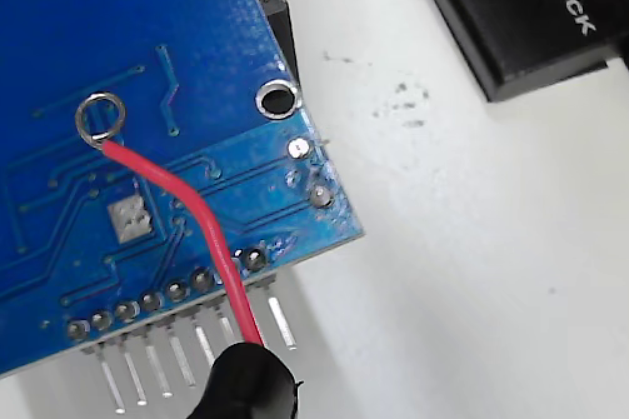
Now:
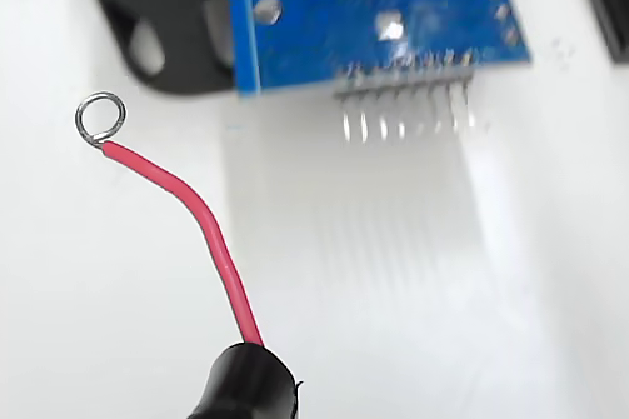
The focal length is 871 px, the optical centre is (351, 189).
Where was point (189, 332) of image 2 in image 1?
out of view
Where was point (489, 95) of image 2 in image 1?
hidden
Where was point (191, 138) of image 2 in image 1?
out of view
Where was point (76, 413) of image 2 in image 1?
out of view
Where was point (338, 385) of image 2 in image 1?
out of view
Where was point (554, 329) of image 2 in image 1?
out of view
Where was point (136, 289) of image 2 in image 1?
out of view
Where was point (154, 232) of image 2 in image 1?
out of view
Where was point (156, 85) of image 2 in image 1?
out of view
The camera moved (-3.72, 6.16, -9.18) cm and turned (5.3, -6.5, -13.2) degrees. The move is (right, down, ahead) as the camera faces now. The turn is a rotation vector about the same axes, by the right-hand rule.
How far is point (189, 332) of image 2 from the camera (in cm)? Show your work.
Match in image 1: out of view, so can't triangulate
Estimated depth ≈ 30.0 cm
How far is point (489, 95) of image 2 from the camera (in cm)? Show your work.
Match in image 1: hidden, so can't triangulate
Estimated depth ≈ 33.6 cm
